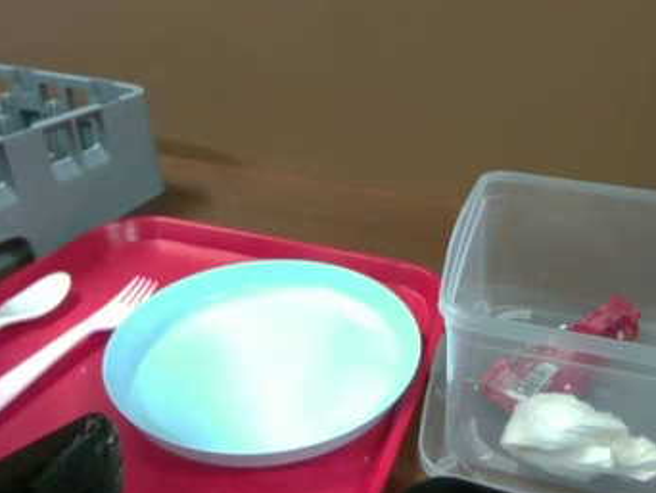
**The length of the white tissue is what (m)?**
Approximately 0.071m

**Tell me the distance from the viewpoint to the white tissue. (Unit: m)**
Approximately 0.295m

